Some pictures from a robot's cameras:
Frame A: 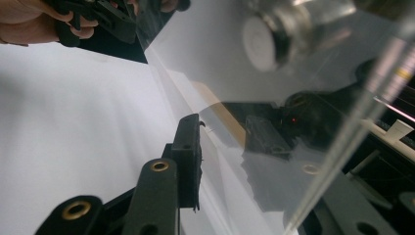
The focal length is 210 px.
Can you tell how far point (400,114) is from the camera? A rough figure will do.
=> 51 inches
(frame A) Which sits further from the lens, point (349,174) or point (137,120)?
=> point (349,174)
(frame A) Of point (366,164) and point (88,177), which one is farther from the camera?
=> point (366,164)
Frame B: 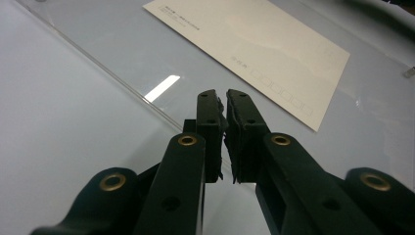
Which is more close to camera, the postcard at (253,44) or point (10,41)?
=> point (10,41)
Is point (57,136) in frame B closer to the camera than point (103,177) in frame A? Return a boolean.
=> true
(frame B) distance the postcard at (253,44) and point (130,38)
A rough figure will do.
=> 5 inches
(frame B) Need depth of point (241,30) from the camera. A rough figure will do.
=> 9 inches
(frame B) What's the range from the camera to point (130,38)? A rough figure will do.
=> 7 inches
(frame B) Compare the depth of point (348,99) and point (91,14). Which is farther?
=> point (348,99)
